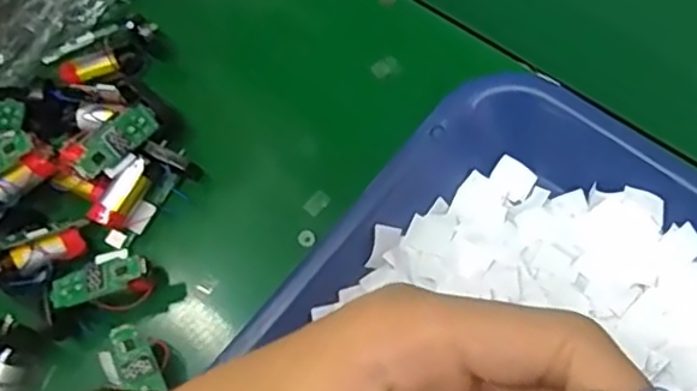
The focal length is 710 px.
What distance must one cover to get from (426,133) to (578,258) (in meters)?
0.088

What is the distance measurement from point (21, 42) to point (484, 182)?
0.249m

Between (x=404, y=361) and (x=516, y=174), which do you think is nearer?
(x=404, y=361)

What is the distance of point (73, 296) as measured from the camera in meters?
0.342

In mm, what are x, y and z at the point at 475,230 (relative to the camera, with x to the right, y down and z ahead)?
(58, 16, 319)

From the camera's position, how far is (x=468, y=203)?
1.076ft

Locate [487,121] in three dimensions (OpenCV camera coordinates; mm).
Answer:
(65, -34, 325)

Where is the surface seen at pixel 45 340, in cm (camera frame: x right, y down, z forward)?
(-13.1, 6.5, 34.6)

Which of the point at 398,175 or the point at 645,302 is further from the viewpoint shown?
the point at 398,175

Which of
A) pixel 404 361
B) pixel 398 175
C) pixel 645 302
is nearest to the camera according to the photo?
pixel 404 361

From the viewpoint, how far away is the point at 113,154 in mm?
350

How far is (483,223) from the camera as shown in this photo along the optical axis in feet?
1.050

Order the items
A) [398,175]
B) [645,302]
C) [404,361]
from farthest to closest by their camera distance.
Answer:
1. [398,175]
2. [645,302]
3. [404,361]

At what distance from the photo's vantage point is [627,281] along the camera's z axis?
0.293 m

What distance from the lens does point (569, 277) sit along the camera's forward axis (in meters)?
0.299

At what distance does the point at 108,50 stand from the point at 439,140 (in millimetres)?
181

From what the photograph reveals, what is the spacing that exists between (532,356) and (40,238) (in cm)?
26.9

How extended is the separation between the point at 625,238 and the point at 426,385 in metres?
0.182

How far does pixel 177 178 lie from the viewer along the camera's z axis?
37.2 centimetres

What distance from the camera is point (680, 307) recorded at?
0.284m

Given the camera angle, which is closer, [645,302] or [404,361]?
[404,361]

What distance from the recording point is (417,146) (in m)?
0.321
